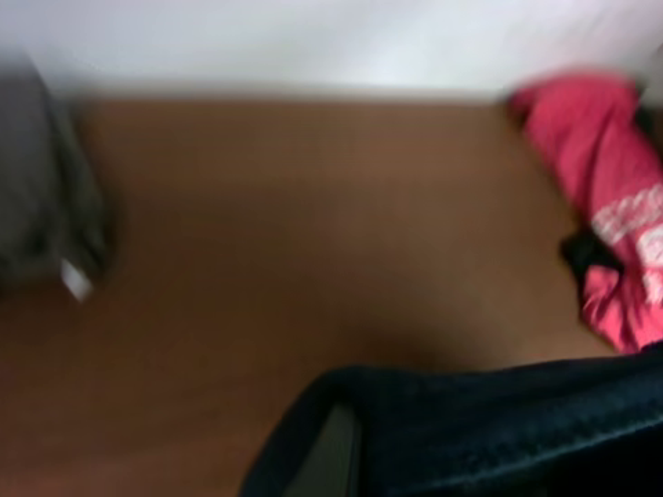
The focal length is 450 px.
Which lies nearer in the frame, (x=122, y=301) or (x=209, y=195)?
(x=122, y=301)

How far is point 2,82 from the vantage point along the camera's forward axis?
440 mm

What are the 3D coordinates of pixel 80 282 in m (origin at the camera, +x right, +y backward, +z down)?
(-0.239, -0.450, 0.032)

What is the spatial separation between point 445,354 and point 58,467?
38.7 centimetres

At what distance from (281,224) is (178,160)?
5.46 inches

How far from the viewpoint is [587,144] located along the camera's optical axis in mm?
708

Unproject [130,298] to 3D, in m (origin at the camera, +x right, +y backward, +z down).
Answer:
(-0.197, -0.460, 0.050)

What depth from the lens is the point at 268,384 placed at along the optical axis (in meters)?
0.458

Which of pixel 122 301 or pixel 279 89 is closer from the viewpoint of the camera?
pixel 122 301

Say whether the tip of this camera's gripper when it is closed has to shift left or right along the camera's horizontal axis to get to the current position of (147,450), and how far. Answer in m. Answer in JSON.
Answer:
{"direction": "left", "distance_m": 0.170}

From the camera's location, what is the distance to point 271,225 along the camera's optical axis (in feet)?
1.748

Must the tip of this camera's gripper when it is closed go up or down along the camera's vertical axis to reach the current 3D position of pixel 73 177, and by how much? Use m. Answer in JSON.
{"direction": "up", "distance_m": 0.104}

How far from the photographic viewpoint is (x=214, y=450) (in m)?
0.422

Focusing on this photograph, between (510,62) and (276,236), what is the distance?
47.0cm

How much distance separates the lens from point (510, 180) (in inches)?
26.37

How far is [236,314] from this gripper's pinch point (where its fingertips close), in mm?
400

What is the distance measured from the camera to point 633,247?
2.057 ft

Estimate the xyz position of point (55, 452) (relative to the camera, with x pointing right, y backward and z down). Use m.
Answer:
(-0.229, -0.393, 0.170)

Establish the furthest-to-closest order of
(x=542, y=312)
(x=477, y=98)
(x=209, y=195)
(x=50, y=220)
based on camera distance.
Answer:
(x=477, y=98) → (x=542, y=312) → (x=209, y=195) → (x=50, y=220)

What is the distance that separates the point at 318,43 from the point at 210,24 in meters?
0.132

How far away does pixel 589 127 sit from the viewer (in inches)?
28.15

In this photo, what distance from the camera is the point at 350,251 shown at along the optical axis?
1.788 feet

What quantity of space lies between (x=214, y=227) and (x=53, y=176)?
0.157m

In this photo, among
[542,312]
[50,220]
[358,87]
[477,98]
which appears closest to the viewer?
[50,220]

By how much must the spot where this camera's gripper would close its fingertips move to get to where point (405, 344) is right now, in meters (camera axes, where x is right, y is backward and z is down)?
(0.078, -0.418, 0.077)

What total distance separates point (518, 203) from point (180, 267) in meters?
0.479

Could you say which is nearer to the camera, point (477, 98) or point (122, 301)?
point (122, 301)
